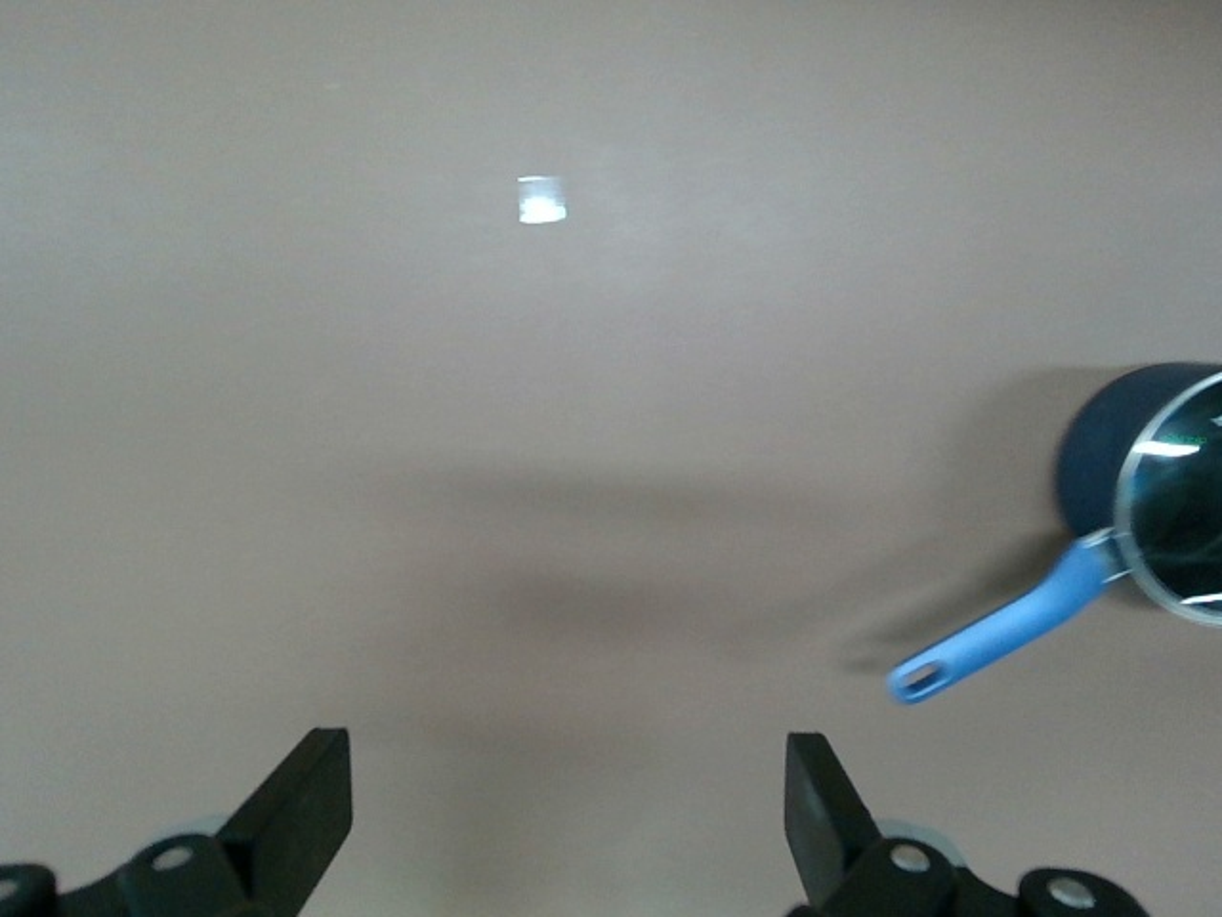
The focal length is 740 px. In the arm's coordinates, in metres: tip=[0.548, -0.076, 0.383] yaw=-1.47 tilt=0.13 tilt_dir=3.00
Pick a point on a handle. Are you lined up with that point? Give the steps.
Handle: at (1083, 572)
Going straight down, the gripper lands at: (619, 437)
Gap right in the image ≈ 0.296 m
Gap up in the image ≈ -0.073 m
Image right, in the arm's axes = (cos(yaw), sin(yaw)) = (cos(-1.47), sin(-1.47)) = (0.101, -0.995)
Image up, in the arm's axes = (-sin(yaw), cos(yaw)) = (0.995, 0.101)
Move = gap right × image right + gap up × image up = 0.296 × (0.101, -0.995) + (-0.073) × (0.995, 0.101) = (-0.043, -0.302) m
New position = tip + move = (0.548, -0.076) + (-0.043, -0.302) = (0.505, -0.378) m
Length of the move = √((-0.043)² + (-0.302)²) = 0.305 m
Lined up (within 0.02 m)? 0.305 ≥ 0.02, so no
